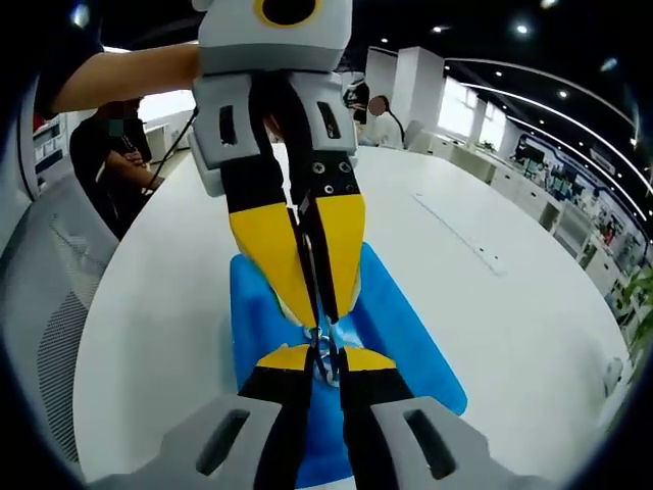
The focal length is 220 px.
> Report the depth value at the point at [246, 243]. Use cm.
6.8 centimetres from the camera.
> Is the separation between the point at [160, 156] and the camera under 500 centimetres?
yes
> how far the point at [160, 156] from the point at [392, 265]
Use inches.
Looks like 166.9 inches.
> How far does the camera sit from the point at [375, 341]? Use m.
Approximately 0.171 metres.
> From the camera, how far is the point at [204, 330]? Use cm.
The camera is 16.2 centimetres from the point at [204, 330].
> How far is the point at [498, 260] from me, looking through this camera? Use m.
That's 0.295 metres.
